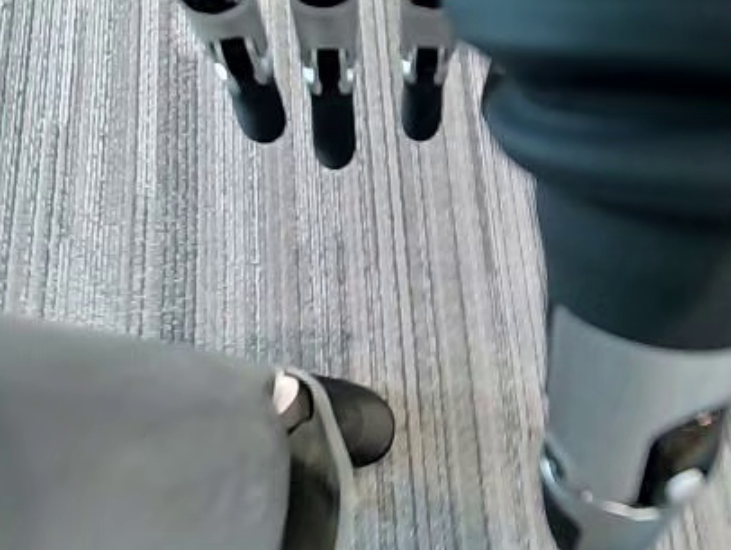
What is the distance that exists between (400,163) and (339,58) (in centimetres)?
34.4

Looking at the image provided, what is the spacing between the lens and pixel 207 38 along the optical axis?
0.450 ft

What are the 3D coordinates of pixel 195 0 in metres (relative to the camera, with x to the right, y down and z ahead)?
(-0.036, -0.059, 0.116)

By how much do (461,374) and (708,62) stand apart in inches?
16.52

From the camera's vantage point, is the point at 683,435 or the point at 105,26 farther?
the point at 105,26

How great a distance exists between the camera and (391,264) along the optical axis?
18.05 inches

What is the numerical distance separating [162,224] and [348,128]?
1.021 feet

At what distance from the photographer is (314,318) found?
1.436 ft

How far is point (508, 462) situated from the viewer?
1.423 ft

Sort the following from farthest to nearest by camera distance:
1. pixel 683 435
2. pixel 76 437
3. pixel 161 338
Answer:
pixel 161 338 > pixel 76 437 > pixel 683 435

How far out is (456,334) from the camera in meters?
0.452

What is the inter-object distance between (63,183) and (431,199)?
0.979 ft

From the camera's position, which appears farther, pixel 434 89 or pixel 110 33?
pixel 110 33

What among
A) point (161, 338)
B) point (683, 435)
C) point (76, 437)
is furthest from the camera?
point (161, 338)

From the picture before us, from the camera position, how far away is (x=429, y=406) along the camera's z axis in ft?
1.427

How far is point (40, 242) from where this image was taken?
42.6 centimetres

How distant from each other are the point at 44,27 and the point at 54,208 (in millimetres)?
162

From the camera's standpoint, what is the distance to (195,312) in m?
0.429

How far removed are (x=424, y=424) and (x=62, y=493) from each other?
0.340m

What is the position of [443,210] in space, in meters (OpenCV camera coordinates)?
(0.071, -0.058, 0.479)

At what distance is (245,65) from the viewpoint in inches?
5.88

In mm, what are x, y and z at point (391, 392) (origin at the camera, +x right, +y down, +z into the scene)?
(22, 92, 432)

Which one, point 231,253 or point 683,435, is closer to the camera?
point 683,435
